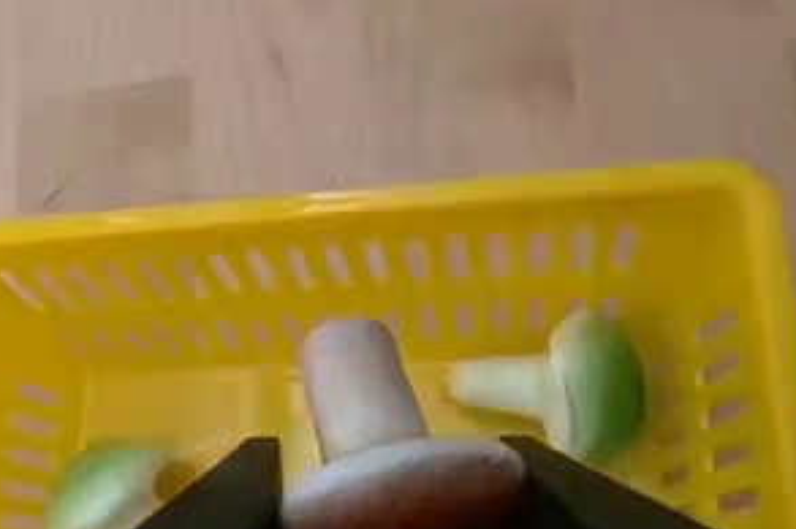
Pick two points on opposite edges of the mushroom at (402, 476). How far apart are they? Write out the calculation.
Physical size ≈ 2.0 cm
Endpoints: (321, 466), (521, 492)
Size in pixels = √((521 − 321)² + (492 − 466)²) = 202 px
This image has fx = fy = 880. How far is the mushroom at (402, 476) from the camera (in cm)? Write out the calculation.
Depth = focal length × physical size ÷ size in pixels = 880 × 2.0 ÷ 202 = 8.7 cm
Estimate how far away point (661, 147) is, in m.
0.20
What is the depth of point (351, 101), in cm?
21.5
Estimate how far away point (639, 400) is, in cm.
16.1
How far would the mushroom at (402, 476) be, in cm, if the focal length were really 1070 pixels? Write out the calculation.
Depth = focal length × physical size ÷ size in pixels = 1070 × 2.0 ÷ 202 = 10.6 cm
